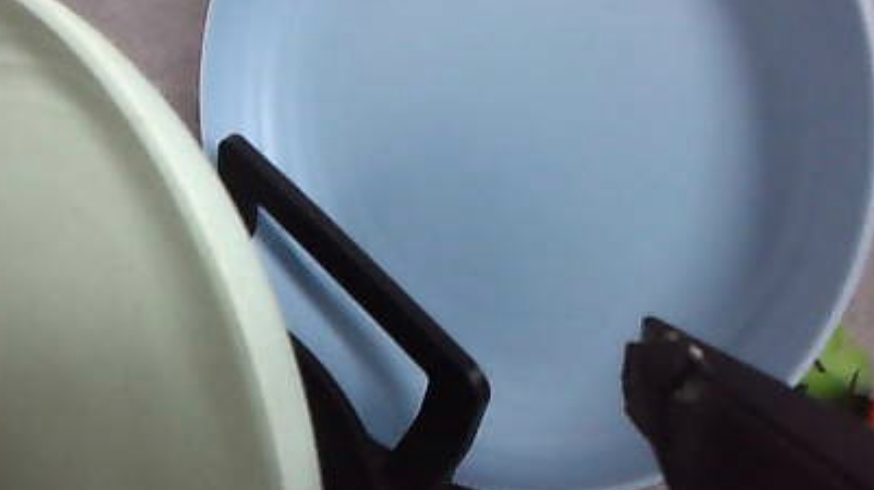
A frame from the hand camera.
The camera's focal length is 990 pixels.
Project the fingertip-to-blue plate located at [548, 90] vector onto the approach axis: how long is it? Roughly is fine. 139 mm
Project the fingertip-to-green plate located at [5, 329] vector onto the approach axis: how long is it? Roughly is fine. 65 mm
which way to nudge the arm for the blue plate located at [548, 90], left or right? Right
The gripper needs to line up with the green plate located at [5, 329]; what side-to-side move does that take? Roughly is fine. 61 mm to the left
